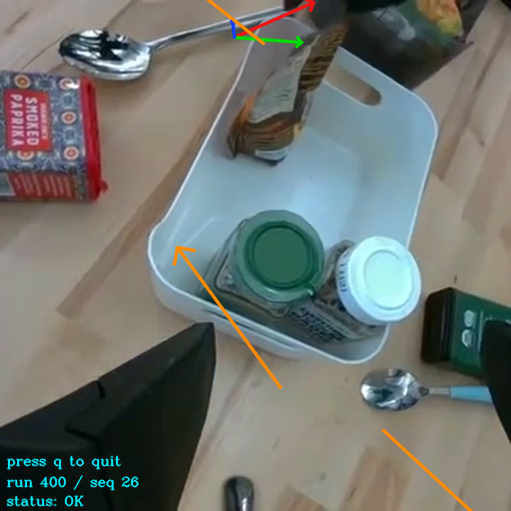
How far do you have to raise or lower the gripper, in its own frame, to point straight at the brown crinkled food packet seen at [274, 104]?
up 48mm
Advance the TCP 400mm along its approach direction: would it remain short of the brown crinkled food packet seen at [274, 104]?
no
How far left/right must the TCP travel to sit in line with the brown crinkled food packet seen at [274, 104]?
left 33mm
